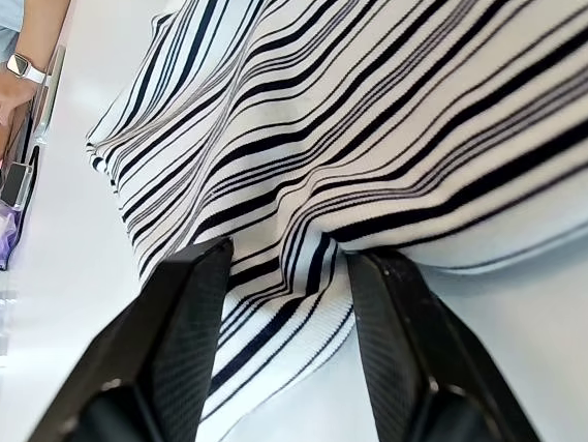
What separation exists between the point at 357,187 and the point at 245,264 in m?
0.045

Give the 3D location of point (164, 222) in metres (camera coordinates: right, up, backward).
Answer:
(-0.067, -0.001, -0.163)

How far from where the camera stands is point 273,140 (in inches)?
4.84

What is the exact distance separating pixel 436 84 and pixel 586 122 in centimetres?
3.4

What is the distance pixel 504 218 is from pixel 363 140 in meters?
0.045

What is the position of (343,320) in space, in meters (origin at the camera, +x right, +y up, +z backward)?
(0.014, -0.028, -0.087)

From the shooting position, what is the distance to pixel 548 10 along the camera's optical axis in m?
0.075

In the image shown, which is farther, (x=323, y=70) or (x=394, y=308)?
(x=323, y=70)

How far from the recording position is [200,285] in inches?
2.88

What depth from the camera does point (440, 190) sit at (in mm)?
74

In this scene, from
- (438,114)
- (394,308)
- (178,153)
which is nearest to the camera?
(394,308)

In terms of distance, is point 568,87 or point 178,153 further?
point 178,153

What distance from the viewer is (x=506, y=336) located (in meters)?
0.068

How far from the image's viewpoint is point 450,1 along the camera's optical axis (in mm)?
88

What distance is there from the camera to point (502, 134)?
0.072m

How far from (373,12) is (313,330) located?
106mm

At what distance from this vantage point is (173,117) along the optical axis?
0.194 meters

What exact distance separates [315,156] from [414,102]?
35mm

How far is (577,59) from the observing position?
0.233ft

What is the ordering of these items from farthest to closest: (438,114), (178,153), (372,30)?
(178,153) → (372,30) → (438,114)

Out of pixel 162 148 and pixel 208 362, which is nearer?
pixel 208 362

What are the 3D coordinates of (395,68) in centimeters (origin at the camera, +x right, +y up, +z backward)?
(3.1, 4.6, -9.6)

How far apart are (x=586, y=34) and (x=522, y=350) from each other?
7.3cm
